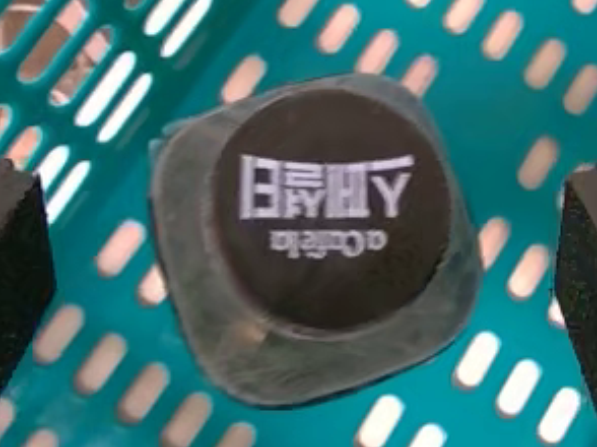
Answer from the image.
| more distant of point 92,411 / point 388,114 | point 92,411 |
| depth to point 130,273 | 29.0 centimeters |
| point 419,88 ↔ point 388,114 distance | 17.9 centimeters |
